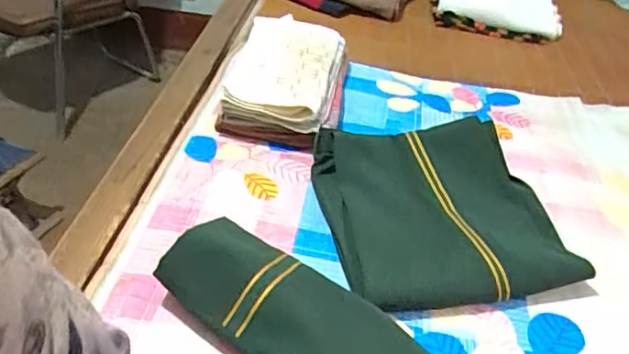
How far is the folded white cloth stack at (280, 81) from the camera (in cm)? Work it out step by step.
Opposite edges: (290, 14), (262, 140)
Actual size ≈ 23.1 cm
Size in pixels = √((290 - 262)² + (140 - 14)²) = 129 px
Focal length ≈ 550 px
Depth = focal length · actual size / size in pixels = 550 · 23.1 / 129 = 98.5 cm
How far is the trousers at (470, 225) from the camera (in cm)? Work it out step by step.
Opposite edges: (341, 266), (593, 266)
Actual size ≈ 35.7 cm
Size in pixels = 593 - 341 = 252 px
Depth = focal length · actual size / size in pixels = 550 · 35.7 / 252 = 77.9 cm
